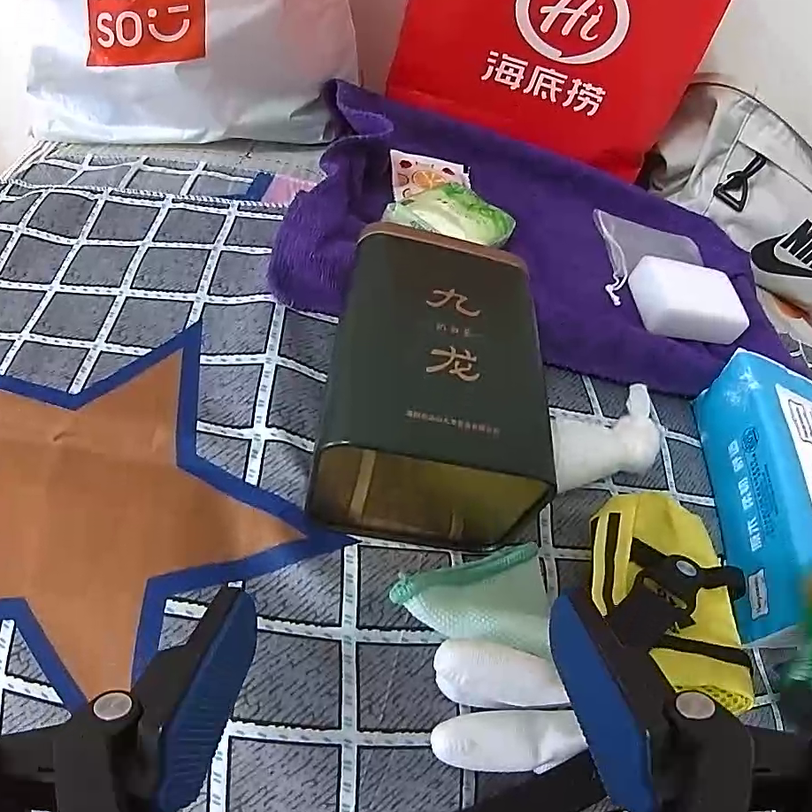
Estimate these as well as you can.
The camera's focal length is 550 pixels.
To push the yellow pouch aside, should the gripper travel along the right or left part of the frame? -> right
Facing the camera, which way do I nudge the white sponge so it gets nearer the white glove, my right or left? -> right
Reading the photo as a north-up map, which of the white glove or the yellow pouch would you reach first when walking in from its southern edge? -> the white glove
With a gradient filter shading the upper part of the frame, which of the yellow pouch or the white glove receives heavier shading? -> the yellow pouch
